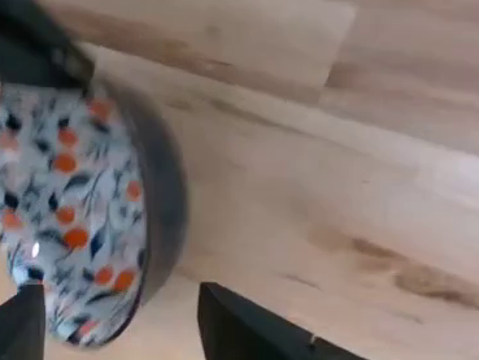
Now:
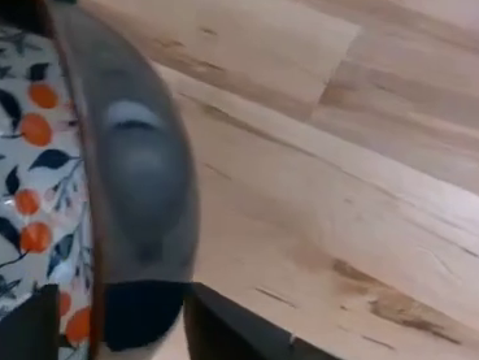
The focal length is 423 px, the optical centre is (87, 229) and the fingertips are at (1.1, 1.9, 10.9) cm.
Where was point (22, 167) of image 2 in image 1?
[59, 189]
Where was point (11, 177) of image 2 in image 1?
[51, 199]
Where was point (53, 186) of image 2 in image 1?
[83, 199]
